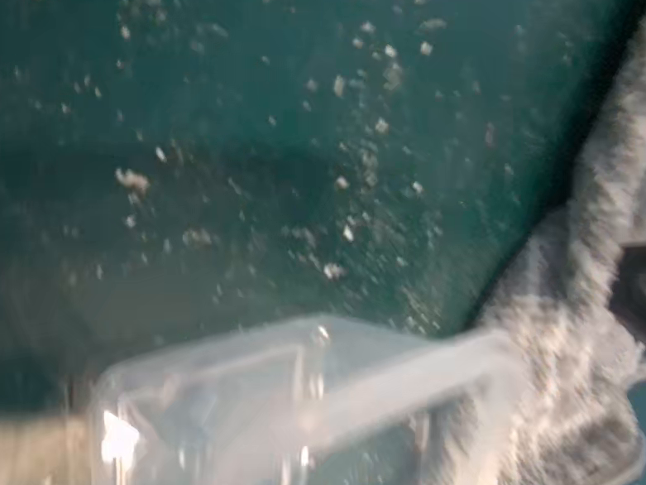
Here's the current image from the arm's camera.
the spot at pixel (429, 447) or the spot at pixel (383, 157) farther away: The spot at pixel (429, 447)
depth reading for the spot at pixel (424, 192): 0.177 meters
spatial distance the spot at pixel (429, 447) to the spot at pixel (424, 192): 0.092 meters
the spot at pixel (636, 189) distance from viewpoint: 0.246 meters
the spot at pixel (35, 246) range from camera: 0.087 meters
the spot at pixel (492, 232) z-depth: 0.214 meters
